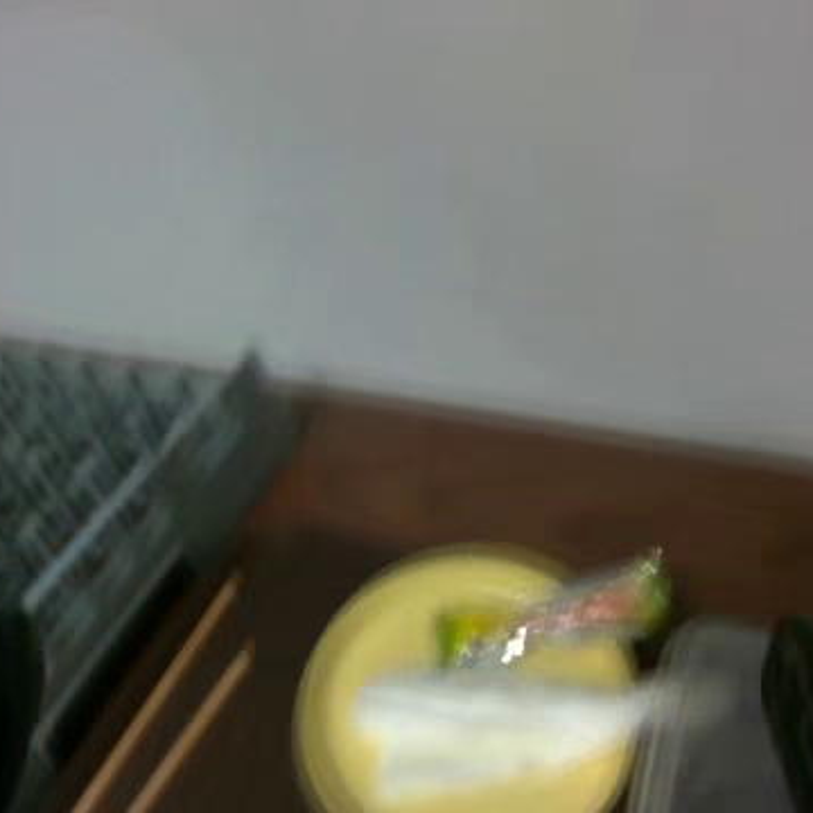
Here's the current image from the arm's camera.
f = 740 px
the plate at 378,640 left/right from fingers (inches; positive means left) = 0.4
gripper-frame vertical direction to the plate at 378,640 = down
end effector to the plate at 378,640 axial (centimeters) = 28.1
